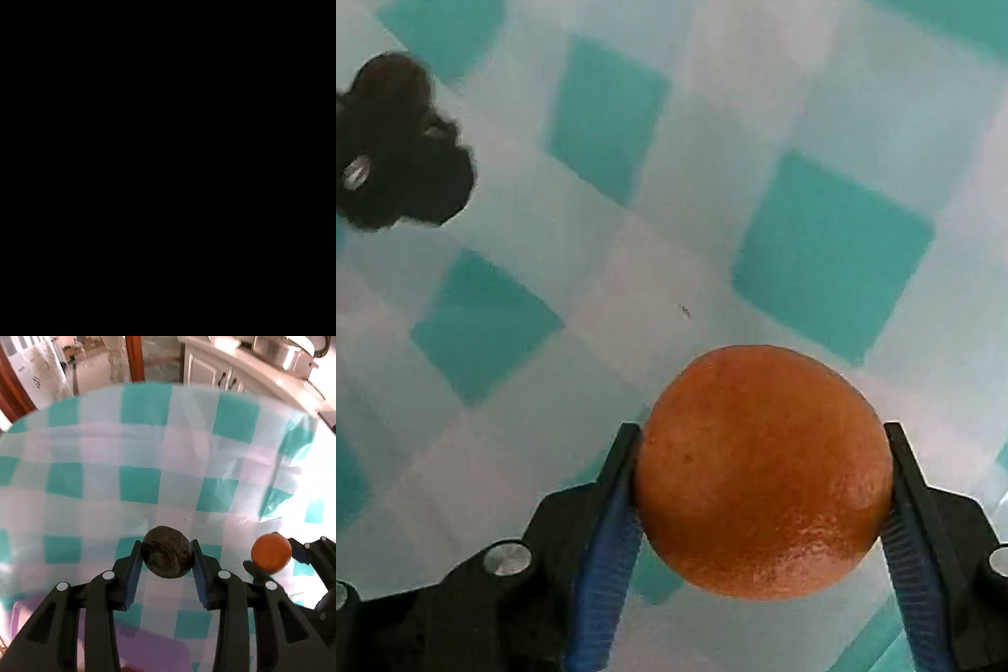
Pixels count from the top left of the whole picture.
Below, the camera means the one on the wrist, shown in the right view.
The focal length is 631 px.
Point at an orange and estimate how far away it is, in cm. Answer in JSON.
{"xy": [765, 475], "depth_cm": 9.5}
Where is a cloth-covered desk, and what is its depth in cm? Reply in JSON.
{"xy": [829, 242], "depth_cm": 21.4}
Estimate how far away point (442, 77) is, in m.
0.268
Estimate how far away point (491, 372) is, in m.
0.253
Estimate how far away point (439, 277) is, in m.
0.267
